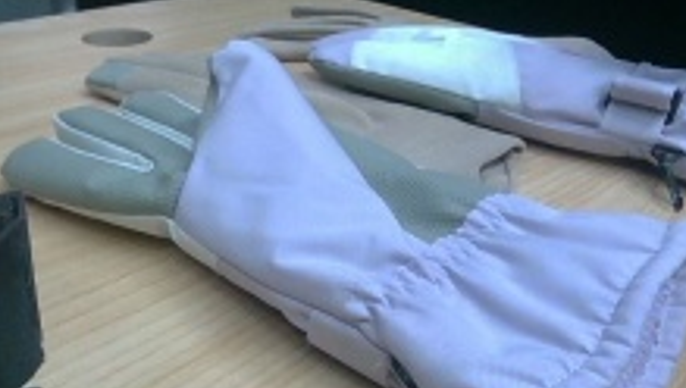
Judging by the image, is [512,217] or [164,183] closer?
[512,217]

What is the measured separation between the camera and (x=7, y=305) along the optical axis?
0.080m

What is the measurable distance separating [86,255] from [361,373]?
110 mm

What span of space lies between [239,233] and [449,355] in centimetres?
7.6

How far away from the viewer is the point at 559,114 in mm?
332

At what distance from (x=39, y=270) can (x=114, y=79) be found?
0.166 metres

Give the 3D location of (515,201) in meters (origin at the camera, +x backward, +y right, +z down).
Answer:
(-0.218, 0.054, 0.003)

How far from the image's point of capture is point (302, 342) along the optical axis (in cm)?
20.4

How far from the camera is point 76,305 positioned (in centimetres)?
21.0

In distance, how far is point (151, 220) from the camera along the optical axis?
232mm

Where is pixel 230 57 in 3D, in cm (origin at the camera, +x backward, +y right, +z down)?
(-25.4, -4.3, -5.1)

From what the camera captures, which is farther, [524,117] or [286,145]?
[524,117]

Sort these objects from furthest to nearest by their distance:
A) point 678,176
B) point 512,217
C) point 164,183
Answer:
1. point 678,176
2. point 164,183
3. point 512,217

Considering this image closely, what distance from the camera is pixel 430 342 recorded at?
0.163m

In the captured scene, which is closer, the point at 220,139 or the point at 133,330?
the point at 133,330

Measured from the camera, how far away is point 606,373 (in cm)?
15.8

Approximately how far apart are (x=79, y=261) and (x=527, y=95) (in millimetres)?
222

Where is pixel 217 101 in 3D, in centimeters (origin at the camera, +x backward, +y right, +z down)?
(-24.4, -4.6, -3.3)

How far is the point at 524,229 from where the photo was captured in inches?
8.20

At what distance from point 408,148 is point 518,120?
0.068m

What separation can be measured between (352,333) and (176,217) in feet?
0.247

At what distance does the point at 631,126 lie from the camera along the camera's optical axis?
320 millimetres

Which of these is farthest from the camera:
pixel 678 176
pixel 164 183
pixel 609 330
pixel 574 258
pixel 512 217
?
pixel 678 176
